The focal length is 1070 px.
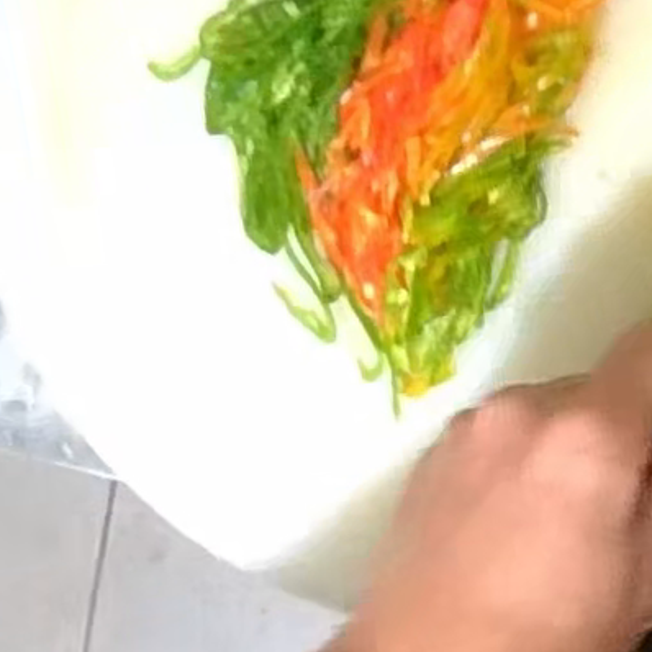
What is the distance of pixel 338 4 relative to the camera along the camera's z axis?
373mm

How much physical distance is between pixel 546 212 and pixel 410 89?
0.066m

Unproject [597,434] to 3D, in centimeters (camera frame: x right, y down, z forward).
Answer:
(6.7, 2.7, 26.0)

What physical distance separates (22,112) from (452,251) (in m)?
0.181

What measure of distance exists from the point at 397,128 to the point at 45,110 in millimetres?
149

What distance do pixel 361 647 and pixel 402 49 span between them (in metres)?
0.200

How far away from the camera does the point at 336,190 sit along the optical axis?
0.380 metres

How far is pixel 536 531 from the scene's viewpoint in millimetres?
259

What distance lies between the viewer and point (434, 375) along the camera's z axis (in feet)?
1.291

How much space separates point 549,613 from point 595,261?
0.534 ft

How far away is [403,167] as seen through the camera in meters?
0.368

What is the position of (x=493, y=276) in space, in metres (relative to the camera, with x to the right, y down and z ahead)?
(0.061, -0.018, 0.381)

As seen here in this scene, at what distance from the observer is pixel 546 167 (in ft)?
1.235

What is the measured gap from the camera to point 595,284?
38.5 centimetres

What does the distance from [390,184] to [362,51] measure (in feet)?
0.160

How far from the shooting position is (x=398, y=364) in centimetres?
39.0

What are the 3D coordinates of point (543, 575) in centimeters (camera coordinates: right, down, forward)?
(5.3, 6.0, 25.7)

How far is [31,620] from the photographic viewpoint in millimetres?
1633
